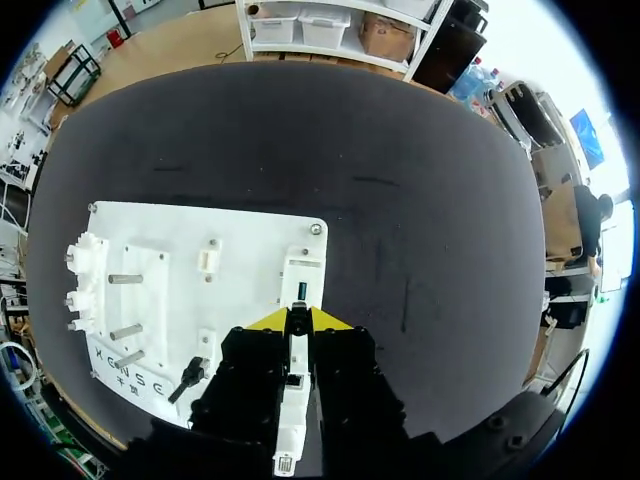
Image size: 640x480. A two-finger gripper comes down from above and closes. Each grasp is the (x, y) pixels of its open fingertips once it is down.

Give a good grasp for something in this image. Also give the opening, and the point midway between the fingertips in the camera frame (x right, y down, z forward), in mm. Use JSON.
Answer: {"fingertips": [[192, 257], [230, 261]], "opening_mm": 35, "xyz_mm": [-81, 21, 162]}

